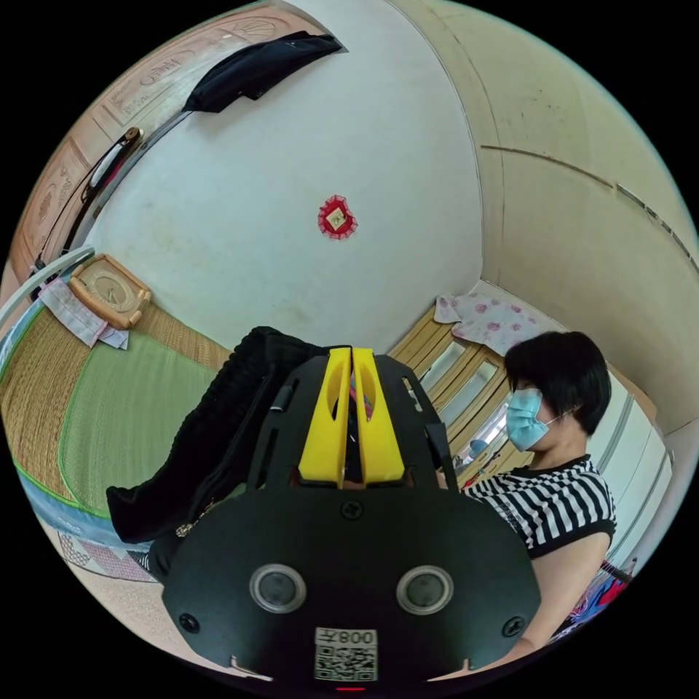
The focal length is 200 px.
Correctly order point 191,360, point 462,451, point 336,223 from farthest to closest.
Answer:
point 462,451
point 336,223
point 191,360

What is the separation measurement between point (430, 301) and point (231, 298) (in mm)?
2504

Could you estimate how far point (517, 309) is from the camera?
2277 mm

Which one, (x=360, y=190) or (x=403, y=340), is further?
(x=403, y=340)

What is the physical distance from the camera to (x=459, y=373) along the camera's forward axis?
235.8 centimetres

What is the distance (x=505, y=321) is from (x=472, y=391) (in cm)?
107.5

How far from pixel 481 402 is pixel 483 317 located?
1.140 m

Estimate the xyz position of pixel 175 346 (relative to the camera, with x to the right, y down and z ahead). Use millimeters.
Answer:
(-1035, -55, 928)

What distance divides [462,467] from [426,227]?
2715mm

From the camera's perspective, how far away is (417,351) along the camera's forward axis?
265.3 cm

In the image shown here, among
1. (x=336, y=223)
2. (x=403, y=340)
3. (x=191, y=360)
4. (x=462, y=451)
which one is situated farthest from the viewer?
(x=403, y=340)

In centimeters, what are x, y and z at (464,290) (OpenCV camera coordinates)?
(199.0, -117.3, 319.6)

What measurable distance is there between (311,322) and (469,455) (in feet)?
7.501

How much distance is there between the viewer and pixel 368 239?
5.264 feet

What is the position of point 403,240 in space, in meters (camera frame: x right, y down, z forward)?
(0.508, -1.152, 1.811)

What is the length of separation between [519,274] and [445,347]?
2034 millimetres

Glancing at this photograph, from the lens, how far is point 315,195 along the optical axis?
3.748 ft

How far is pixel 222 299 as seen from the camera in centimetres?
122.7

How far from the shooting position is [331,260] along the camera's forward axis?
1546 mm

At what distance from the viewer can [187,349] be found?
101.5 centimetres

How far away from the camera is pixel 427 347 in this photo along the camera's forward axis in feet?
8.594

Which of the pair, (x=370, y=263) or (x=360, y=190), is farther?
(x=370, y=263)

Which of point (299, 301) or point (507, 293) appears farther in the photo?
point (507, 293)
